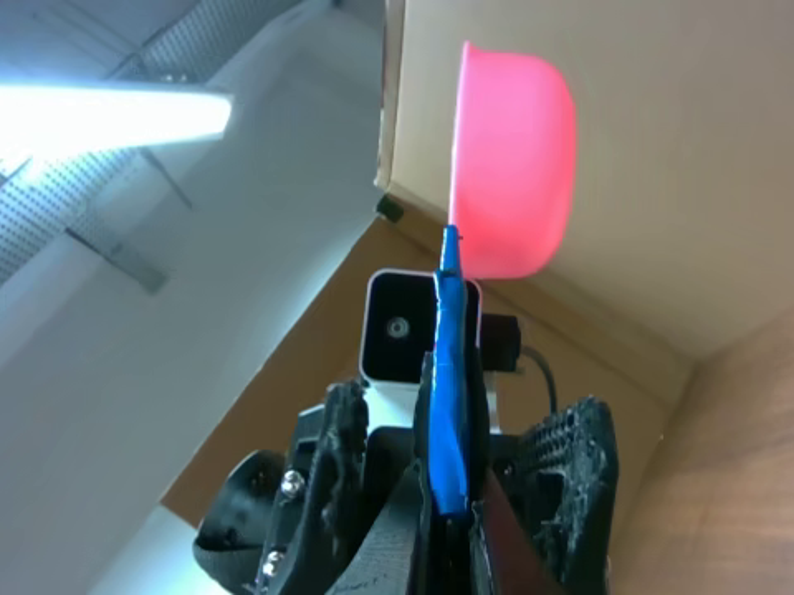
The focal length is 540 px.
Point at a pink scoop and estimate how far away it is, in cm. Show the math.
Location: (513, 134)
Endpoints: (506, 276), (520, 55)
Size in pixels = sqrt((520 - 506)^2 + (276 - 55)^2) = 221 px
True size: about 6.0 cm
Depth = focal length * true size / size in pixels = 540 * 6.0 / 221 = 14.7 cm
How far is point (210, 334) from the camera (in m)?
2.38
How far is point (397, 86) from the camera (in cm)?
95.0
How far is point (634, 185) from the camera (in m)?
0.82
